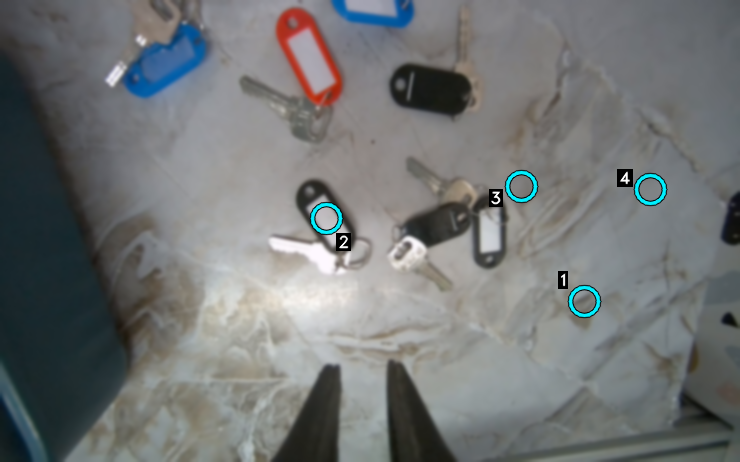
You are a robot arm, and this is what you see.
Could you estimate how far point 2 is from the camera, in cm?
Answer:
16.3
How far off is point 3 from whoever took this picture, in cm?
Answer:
17.5
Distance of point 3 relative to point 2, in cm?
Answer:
13.2
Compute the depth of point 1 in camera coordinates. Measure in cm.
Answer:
20.1
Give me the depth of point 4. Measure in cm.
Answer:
18.5
